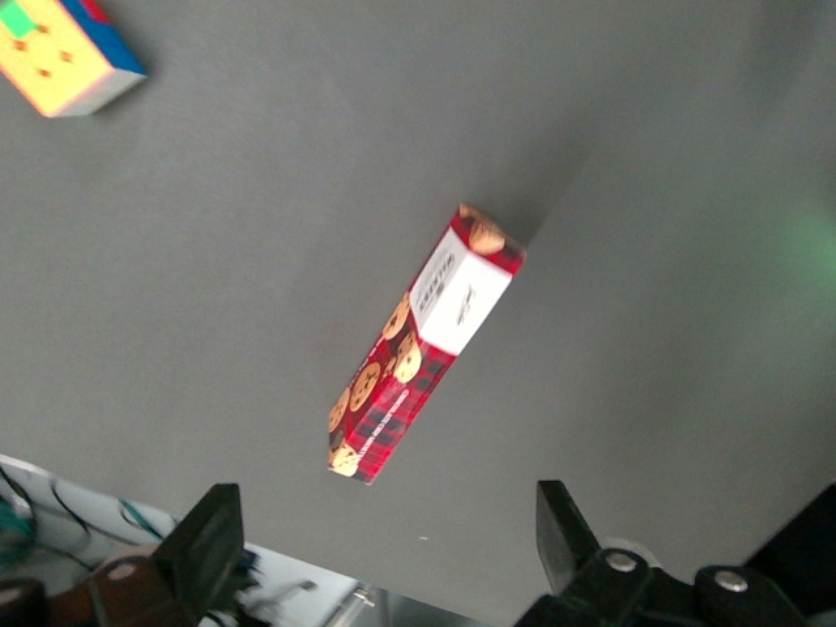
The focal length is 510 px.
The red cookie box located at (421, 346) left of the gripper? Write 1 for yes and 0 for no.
0
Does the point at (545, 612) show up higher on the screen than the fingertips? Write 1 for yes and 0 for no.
0
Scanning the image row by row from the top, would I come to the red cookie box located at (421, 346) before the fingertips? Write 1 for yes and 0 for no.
1
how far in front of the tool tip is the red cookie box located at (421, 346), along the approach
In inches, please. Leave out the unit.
8.9
